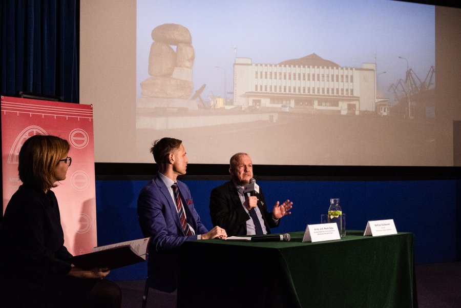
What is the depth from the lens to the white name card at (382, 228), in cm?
277.1
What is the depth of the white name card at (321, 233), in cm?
243.2
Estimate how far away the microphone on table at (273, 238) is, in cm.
240.8
